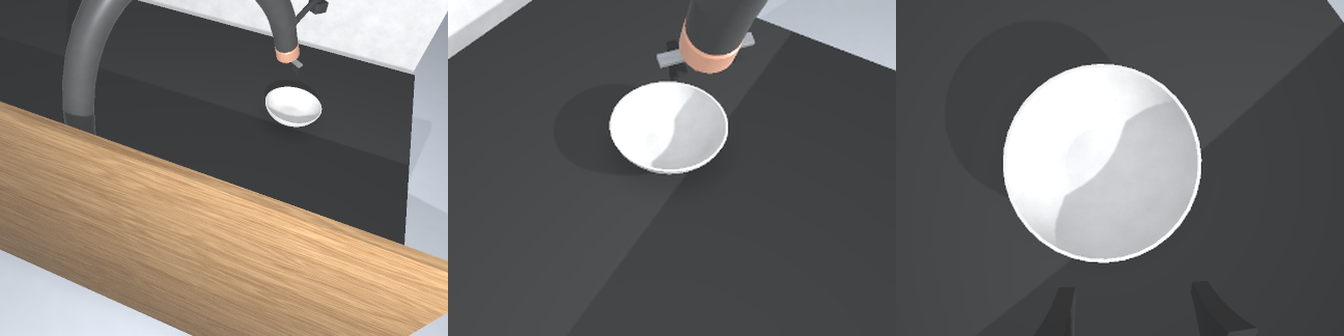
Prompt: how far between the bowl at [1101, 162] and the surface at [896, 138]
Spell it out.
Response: Twenty-two centimetres.

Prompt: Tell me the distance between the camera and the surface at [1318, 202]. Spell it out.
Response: Thirty-four centimetres.

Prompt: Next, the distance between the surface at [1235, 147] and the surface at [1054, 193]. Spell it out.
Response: Nineteen centimetres.

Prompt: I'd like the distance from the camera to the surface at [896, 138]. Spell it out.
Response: Thirty-one centimetres.

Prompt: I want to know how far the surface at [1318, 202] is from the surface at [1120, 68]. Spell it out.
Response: Twenty-six centimetres.

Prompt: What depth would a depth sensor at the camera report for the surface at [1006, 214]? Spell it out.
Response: Thirty-one centimetres.

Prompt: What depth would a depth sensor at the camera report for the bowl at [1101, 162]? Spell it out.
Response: Thirty-two centimetres.

